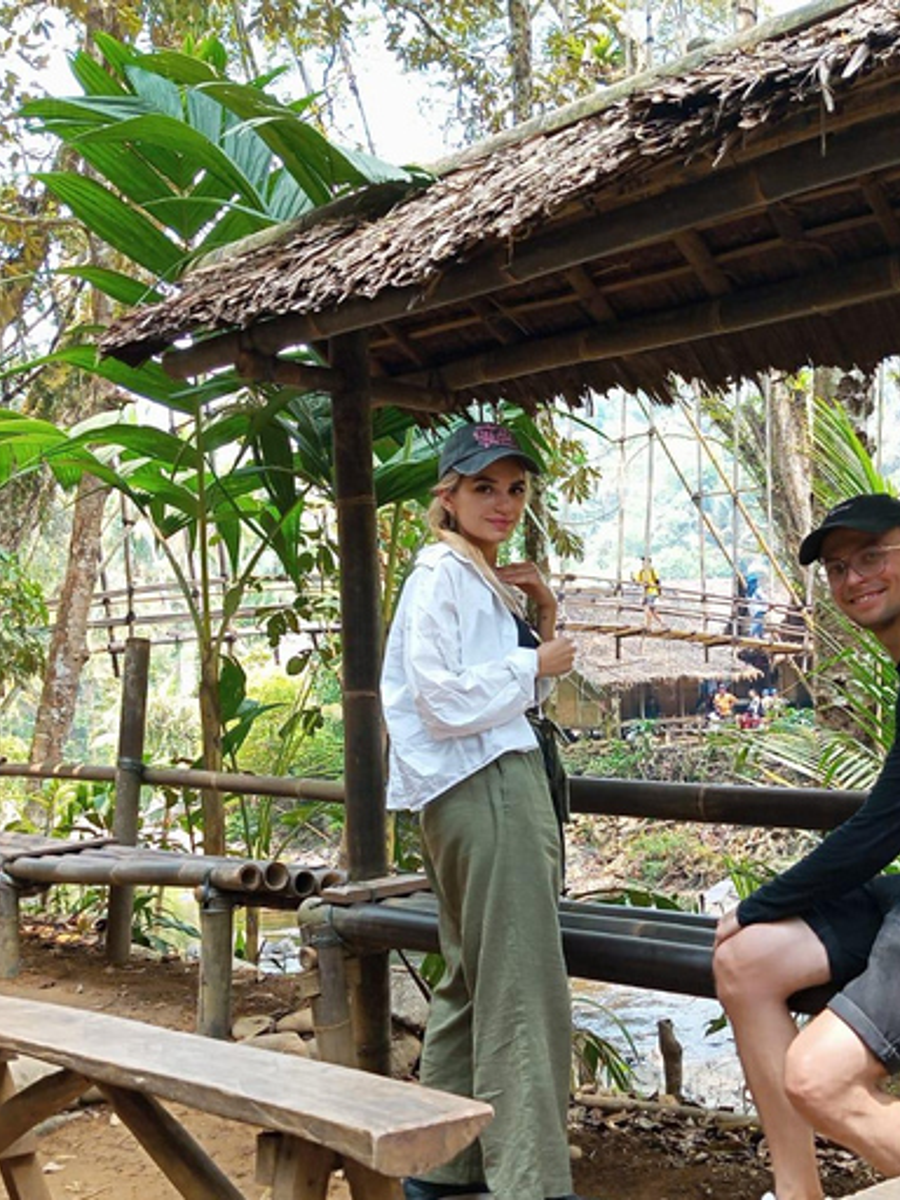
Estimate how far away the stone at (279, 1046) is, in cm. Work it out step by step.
Endpoints: (244, 1042), (314, 1053)
Real size ≈ 21.7 cm
Apparent size = √((314 − 244)² + (1053 − 1042)²) = 71 px
Focal length ≈ 1330 px
Depth = focal length × real size ÷ apparent size = 1330 × 21.7 ÷ 71 = 406.5 cm
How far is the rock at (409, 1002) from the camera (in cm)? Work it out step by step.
Endpoints: (405, 969), (408, 1029)
Real size ≈ 20.5 cm
Apparent size = √((408 − 405)² + (1029 − 969)²) = 60 px
Depth = focal length × real size ÷ apparent size = 1330 × 20.5 ÷ 60 = 454.4 cm
